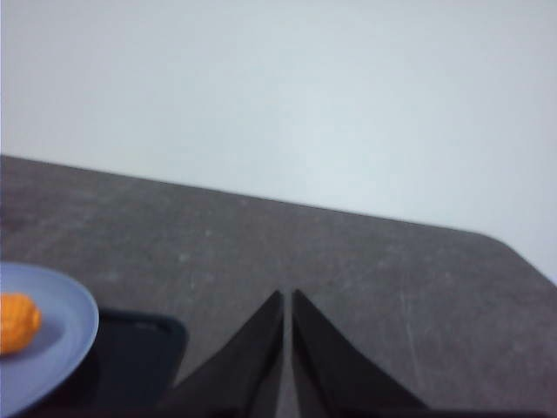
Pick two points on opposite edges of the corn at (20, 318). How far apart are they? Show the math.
Actual span ≈ 4.1 cm
Endpoints: (20, 293), (20, 349)
Apparent span = 349 - 293 = 56 px
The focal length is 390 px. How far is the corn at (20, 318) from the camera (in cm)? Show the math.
Depth = focal length * actual span / apparent span = 390 * 4.1 / 56 = 28.6 cm
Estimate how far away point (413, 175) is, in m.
0.74
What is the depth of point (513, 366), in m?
0.42
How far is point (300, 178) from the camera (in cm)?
74.2
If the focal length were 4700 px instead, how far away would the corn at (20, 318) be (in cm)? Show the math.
Depth = focal length * actual span / apparent span = 4700 * 4.1 / 56 = 344.1 cm
